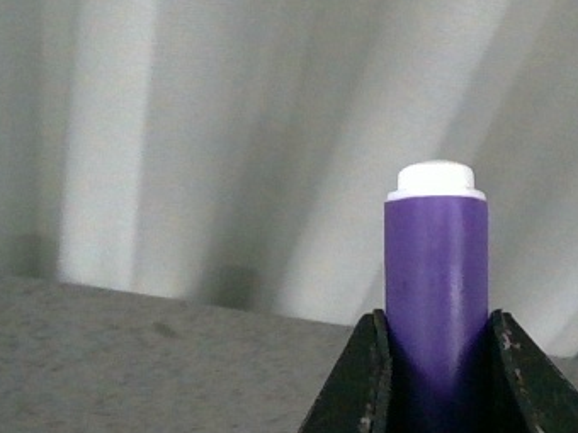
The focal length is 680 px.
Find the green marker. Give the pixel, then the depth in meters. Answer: I don't see a green marker.
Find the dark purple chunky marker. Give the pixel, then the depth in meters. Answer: (x=437, y=265), 0.089 metres
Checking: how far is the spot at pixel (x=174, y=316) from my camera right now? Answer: Roughly 0.435 metres.
